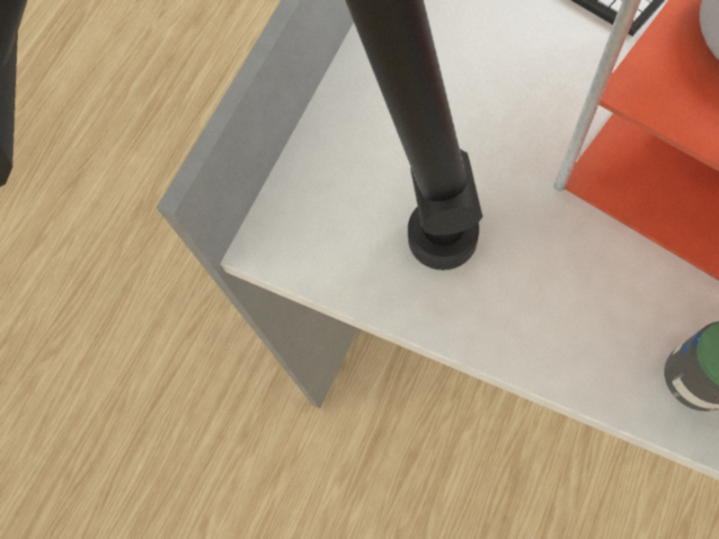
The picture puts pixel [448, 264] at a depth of 31 in.
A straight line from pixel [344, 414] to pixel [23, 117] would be 51 in long.
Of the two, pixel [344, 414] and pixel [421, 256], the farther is pixel [344, 414].
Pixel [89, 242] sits 76 in from the camera.
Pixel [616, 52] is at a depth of 24 in.
